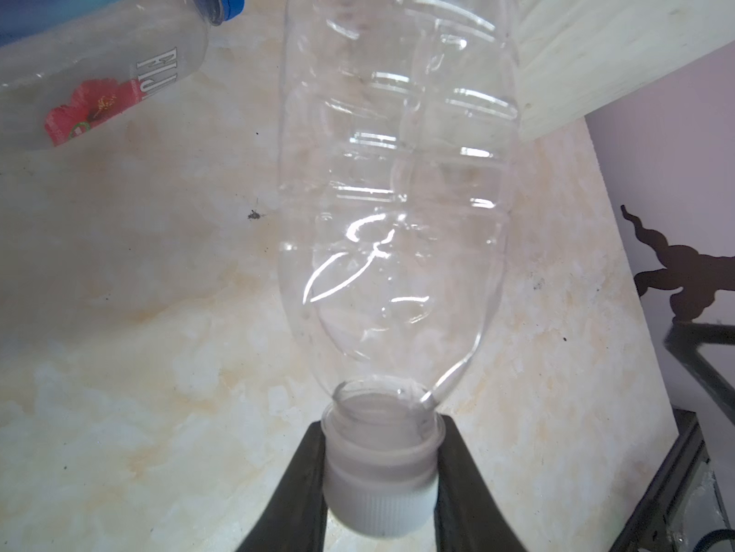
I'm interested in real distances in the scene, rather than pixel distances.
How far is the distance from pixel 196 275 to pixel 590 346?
46.6cm

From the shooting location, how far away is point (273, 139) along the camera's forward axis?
0.231 metres

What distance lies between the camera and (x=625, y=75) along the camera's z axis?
0.189m

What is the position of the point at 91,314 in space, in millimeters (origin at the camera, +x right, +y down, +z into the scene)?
(-147, 19, 168)

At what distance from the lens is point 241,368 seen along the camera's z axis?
0.657 feet

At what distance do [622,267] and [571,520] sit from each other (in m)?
0.358

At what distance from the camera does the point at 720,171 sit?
44.4cm

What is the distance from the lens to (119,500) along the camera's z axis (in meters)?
0.164

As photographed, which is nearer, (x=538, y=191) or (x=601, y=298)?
(x=538, y=191)

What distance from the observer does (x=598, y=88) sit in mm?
200

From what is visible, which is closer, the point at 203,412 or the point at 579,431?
the point at 203,412

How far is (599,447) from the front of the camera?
0.382 meters

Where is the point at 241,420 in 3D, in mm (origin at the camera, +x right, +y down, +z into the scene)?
(-78, 83, 196)

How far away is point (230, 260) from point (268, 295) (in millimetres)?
32

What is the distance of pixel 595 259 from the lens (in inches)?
17.73

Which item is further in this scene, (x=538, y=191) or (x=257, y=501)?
(x=538, y=191)

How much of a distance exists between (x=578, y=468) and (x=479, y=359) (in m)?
0.192
